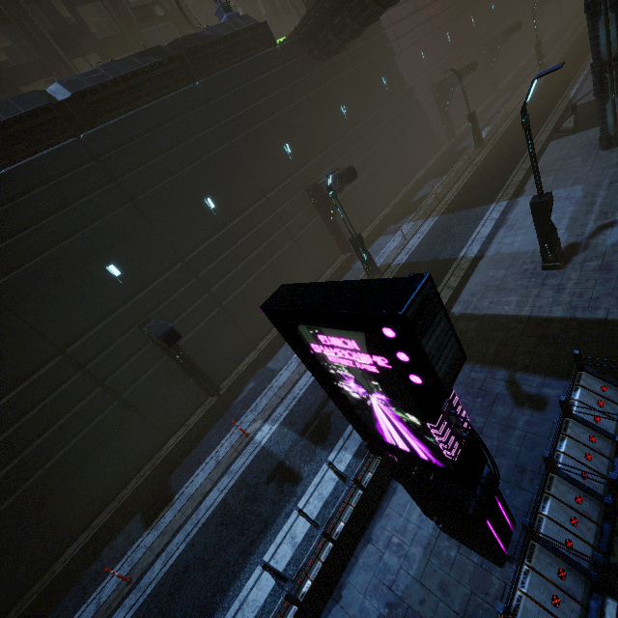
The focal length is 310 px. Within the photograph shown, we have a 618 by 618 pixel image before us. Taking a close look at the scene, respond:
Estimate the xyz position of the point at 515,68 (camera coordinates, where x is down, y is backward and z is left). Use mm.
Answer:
(-30189, -38719, -25833)

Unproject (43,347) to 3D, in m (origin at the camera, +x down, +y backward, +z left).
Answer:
(1.45, -11.76, 10.09)

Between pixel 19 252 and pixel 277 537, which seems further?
pixel 19 252

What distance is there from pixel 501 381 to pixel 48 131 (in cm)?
1774

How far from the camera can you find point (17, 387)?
11.3 m

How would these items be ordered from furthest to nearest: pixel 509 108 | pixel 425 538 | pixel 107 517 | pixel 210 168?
pixel 509 108
pixel 210 168
pixel 107 517
pixel 425 538

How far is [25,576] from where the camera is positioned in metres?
11.6

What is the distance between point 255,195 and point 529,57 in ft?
150

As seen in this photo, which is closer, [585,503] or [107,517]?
[585,503]

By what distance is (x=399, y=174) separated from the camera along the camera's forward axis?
24.8 m

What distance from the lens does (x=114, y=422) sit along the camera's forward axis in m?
13.1

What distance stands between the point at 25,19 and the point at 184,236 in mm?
17766

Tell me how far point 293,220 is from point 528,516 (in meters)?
16.4

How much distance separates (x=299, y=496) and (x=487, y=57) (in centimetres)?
4378

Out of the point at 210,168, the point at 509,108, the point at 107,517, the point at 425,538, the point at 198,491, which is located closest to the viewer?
the point at 425,538

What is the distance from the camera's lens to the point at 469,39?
31641mm

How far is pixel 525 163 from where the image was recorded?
17.0m

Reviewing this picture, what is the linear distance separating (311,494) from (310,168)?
17.3 m

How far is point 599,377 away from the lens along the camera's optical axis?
638 centimetres

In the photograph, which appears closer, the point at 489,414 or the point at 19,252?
the point at 489,414

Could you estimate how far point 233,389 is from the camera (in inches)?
591

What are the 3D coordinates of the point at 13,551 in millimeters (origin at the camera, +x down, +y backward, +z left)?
(8965, -11406, 10925)

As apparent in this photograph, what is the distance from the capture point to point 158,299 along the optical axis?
14.0 metres
